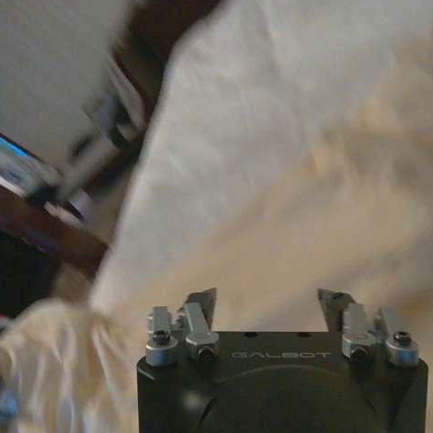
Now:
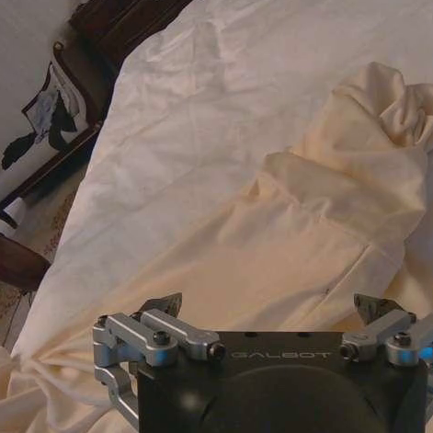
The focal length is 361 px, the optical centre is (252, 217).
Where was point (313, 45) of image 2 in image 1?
[370, 14]
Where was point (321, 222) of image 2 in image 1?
[383, 193]
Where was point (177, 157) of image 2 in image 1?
[229, 140]
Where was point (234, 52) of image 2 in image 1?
[285, 32]
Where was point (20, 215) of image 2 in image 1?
[86, 207]
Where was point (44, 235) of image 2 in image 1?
[108, 224]
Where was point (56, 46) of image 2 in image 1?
[117, 50]
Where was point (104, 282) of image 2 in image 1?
[160, 264]
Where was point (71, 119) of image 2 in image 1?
[130, 118]
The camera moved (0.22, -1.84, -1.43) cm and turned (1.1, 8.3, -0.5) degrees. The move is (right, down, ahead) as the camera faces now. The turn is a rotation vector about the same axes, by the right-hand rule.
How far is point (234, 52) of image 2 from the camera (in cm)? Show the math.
Same point in image 1: (285, 32)
Lens distortion: small
With the camera's turn undone = (285, 32) rotated by (-1.1, -8.3, 0.5) degrees = (234, 41)
Parallax in y = 41 - 52 = -11 px
Pixels from centre = 41 - 217 = -176 px
Depth = (focal length × move down - pixels from centre × move ahead) / parallax = (361 × (-1.84) - (-176) × (-1.43)) / (-11) = (-664.24 - 251.68) / (-11) = -915.92 / (-11) = 83.3 cm
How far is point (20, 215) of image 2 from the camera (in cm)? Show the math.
Same point in image 1: (86, 207)
Lens distortion: small
With the camera's turn undone = (86, 207) rotated by (-1.1, -8.3, 0.5) degrees = (18, 212)
Parallax in y = 212 - 215 = -3 px, too small to triangulate
Depth by eye ≈ 376.9 cm
